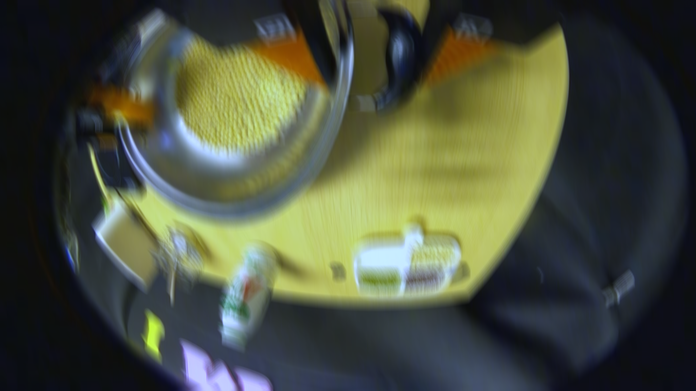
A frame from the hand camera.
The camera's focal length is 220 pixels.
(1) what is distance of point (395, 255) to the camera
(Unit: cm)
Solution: About 28.8 cm.
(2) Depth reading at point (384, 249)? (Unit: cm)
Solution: 28.3 cm or so.
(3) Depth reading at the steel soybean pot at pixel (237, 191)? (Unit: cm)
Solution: Close to 20.2 cm.
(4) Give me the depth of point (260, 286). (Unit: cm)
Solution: Depth: 28.5 cm.
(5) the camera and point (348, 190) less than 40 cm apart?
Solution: Yes
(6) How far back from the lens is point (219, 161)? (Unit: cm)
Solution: 22.5 cm.
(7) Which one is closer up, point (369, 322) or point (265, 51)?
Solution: Point (265, 51) is closest.
